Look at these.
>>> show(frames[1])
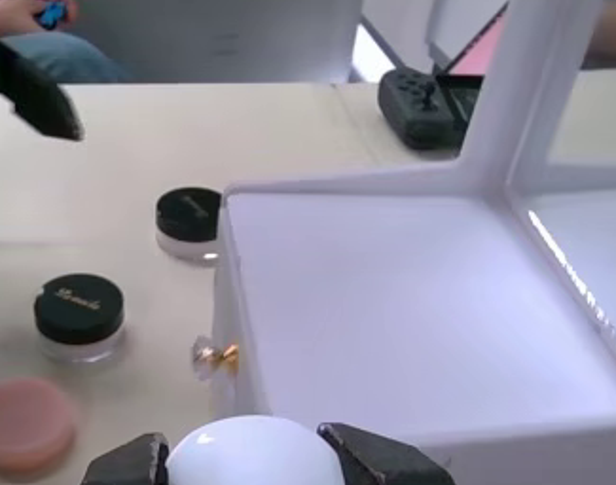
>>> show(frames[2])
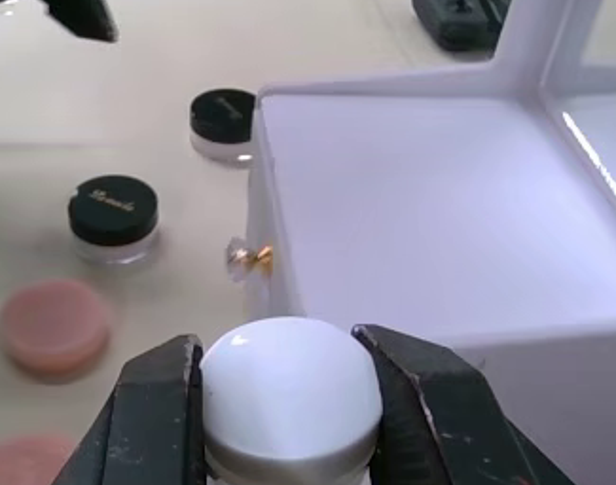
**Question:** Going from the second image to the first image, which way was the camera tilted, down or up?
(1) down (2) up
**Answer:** 2

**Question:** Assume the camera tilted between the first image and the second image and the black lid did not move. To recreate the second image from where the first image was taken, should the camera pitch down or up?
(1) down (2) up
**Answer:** 1

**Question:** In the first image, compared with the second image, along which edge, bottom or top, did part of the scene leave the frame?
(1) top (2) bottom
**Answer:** 2

